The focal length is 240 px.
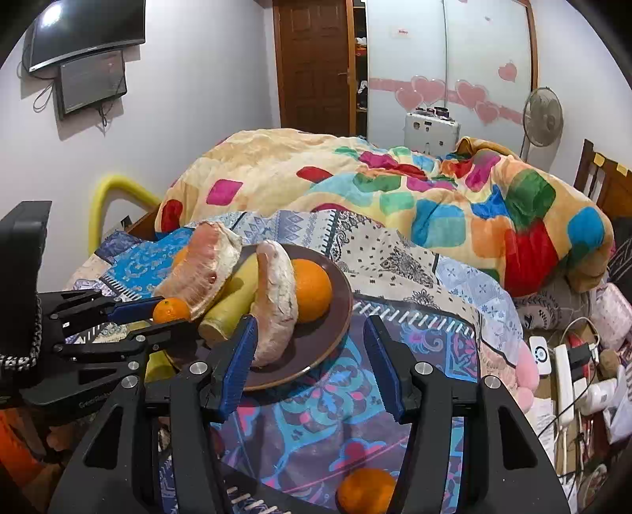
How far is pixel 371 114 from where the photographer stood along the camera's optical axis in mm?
1618

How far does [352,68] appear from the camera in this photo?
1.387 m

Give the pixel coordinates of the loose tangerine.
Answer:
[365, 490]

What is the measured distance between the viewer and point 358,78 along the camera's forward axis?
1.495m

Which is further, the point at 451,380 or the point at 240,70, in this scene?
the point at 240,70

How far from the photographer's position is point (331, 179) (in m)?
0.512

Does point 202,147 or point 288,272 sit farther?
point 202,147

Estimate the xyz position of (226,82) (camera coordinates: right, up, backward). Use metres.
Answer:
(-0.687, 1.502, -1.555)

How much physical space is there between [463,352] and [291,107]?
9.080 feet

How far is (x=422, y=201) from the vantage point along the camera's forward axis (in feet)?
1.512

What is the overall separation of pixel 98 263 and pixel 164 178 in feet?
3.434

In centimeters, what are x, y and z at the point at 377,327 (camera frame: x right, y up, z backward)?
(3.1, -2.9, -10.4)

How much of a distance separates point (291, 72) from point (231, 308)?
274.1 centimetres

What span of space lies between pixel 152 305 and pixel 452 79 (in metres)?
2.090

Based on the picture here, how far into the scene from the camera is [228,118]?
174.1 cm

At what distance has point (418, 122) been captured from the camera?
126.1cm

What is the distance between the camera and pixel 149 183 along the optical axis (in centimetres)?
118.0

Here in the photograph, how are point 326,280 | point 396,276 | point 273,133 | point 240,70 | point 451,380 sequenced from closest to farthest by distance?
point 451,380 → point 326,280 → point 396,276 → point 273,133 → point 240,70
